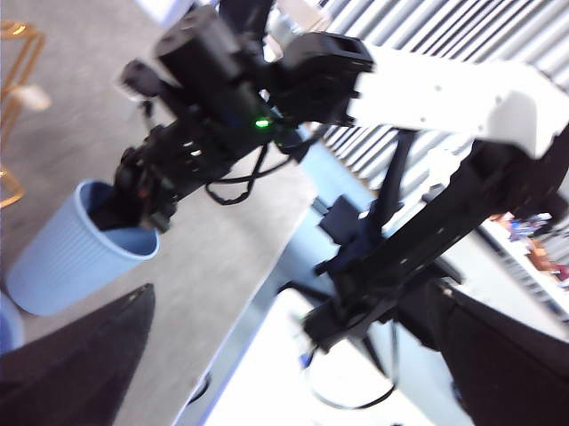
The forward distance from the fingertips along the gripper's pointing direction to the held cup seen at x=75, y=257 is 0.183 m.
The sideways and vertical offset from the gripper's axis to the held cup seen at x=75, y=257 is 0.177 m to the left and 0.079 m down.
